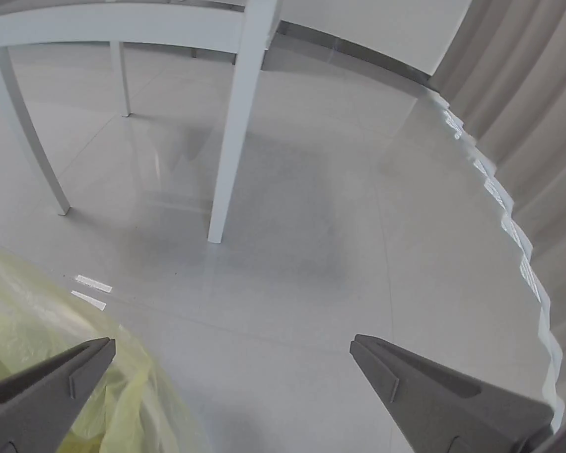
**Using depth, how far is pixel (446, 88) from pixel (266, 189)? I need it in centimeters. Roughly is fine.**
approx. 161 cm

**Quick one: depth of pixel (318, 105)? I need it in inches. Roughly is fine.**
approx. 37 in

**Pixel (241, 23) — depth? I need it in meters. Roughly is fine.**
approx. 0.19 m

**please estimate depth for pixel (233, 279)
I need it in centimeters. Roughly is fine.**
approx. 46 cm

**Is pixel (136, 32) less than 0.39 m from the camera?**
yes

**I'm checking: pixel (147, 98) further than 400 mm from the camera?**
yes

